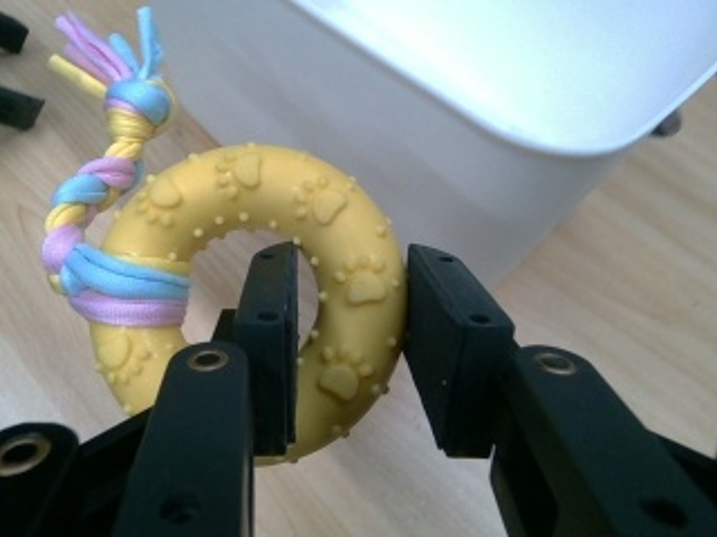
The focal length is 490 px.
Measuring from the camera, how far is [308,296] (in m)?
0.271

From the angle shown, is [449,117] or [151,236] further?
[449,117]

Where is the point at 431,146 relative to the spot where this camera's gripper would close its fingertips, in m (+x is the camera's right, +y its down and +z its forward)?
(0.025, -0.047, 0.050)

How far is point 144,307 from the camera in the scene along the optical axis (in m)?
0.094

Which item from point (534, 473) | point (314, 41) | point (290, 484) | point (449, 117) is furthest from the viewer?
point (290, 484)

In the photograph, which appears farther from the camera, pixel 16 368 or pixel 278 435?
pixel 16 368

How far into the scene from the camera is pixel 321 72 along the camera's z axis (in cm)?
18.0

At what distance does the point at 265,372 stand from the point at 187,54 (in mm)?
240

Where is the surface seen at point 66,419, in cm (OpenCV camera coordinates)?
(-14.1, 7.3, 22.2)

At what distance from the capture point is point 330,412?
95 millimetres

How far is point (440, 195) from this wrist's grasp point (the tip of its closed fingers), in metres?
0.079

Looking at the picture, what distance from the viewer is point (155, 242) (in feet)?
0.313

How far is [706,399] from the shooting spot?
27.6cm

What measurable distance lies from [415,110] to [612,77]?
18.0cm

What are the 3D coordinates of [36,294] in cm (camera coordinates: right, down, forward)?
(-17.5, 1.4, 24.9)

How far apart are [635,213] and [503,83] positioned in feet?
0.393

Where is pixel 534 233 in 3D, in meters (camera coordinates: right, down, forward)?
(0.063, -0.013, 0.182)

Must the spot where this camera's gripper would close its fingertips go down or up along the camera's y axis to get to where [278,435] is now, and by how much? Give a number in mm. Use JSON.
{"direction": "down", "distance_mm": 20}

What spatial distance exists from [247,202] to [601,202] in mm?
298

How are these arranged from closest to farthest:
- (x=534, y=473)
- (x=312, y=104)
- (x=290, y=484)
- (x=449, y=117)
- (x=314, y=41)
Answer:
(x=534, y=473) < (x=449, y=117) < (x=314, y=41) < (x=312, y=104) < (x=290, y=484)

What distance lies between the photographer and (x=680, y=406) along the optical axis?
272mm

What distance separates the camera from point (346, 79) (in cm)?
17.2

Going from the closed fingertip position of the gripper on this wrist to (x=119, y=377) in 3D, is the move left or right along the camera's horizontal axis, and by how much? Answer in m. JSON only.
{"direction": "left", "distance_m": 0.046}

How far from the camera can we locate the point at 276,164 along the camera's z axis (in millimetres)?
96

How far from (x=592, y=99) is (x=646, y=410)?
0.568 ft

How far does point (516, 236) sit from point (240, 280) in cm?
15.2

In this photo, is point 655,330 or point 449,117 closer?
point 449,117
